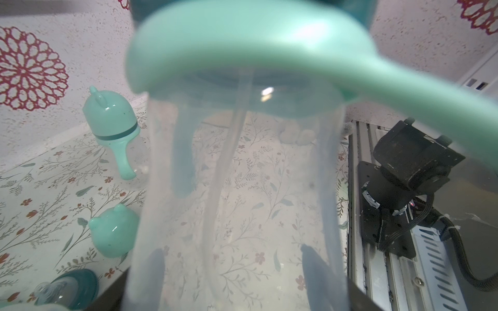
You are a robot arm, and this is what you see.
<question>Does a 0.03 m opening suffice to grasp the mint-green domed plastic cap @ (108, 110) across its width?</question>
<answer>No</answer>
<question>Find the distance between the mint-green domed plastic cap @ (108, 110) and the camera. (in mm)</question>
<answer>253</answer>
